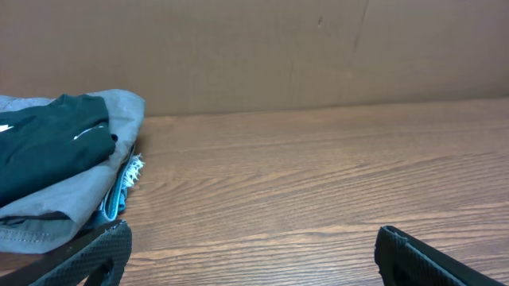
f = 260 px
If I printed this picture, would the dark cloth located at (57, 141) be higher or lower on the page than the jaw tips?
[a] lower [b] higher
b
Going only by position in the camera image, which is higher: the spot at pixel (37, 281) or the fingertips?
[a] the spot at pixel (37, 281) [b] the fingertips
b
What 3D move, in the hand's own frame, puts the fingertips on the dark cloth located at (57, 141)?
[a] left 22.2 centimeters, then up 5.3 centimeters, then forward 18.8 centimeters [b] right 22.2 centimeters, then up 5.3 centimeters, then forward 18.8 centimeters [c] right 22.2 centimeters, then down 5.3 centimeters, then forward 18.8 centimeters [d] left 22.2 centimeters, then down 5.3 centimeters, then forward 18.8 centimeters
d
